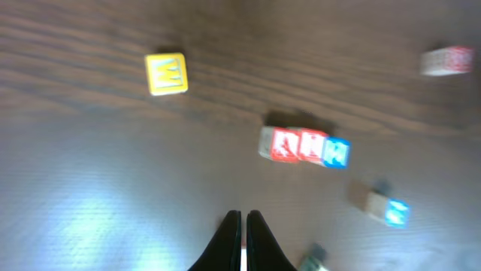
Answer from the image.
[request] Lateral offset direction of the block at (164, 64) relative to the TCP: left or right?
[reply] left
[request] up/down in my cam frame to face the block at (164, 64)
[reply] up
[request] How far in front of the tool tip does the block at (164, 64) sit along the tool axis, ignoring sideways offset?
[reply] 13.3 cm
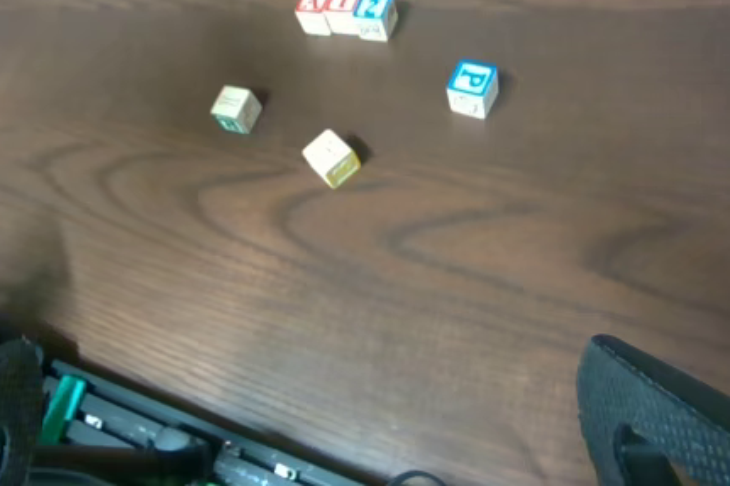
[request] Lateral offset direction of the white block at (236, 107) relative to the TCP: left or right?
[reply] left
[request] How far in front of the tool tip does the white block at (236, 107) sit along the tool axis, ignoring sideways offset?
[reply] 40.1 cm
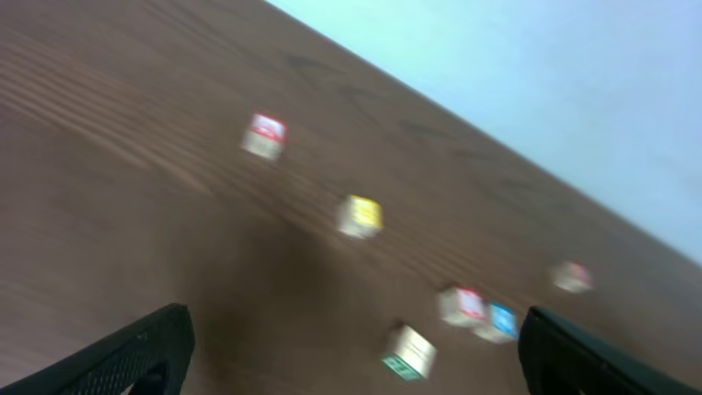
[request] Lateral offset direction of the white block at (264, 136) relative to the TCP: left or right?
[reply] left
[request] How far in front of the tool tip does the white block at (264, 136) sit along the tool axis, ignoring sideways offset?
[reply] 28.0 cm
